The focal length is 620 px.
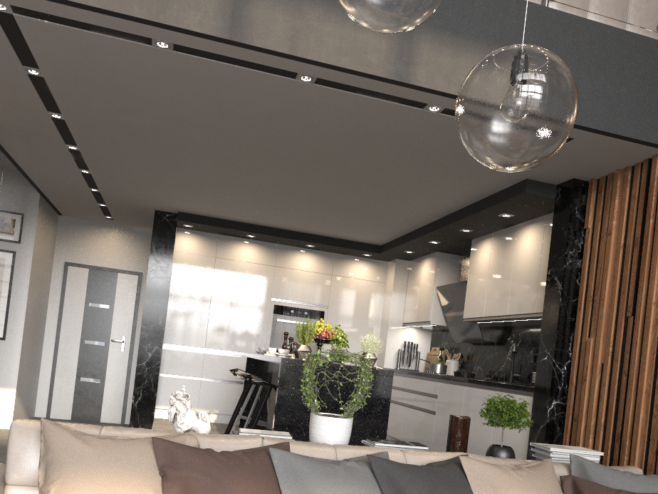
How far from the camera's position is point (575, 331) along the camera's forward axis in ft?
14.1

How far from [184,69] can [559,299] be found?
2.84 metres

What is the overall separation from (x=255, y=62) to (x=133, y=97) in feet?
3.51

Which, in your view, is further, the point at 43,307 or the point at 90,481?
the point at 43,307

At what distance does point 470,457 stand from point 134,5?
260 centimetres

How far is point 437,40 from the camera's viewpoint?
137 inches

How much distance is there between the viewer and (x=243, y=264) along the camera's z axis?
7.81m

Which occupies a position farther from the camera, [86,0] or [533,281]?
[533,281]

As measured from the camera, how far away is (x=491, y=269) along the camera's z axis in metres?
5.86

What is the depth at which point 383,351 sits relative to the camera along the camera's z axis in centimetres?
787

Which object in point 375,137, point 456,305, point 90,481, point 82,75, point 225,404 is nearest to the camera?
point 90,481

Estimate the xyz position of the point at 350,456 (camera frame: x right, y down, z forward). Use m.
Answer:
(0.09, 0.90, 2.61)

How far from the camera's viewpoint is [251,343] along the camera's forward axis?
7.69 m

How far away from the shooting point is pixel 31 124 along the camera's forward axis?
4.85 meters

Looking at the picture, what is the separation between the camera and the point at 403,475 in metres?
2.37

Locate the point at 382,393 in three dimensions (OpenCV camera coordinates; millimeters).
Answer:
(415, 1134, 4759)

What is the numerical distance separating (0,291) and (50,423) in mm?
5371

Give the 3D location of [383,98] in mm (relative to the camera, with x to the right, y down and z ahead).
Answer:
(305, -809, 3645)

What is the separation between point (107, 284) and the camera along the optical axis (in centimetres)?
839

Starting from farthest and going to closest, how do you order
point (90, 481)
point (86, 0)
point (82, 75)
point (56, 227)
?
point (56, 227)
point (82, 75)
point (86, 0)
point (90, 481)

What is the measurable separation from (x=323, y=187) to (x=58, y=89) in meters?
2.21

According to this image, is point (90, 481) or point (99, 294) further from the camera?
point (99, 294)

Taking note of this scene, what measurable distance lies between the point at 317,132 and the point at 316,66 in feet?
3.01
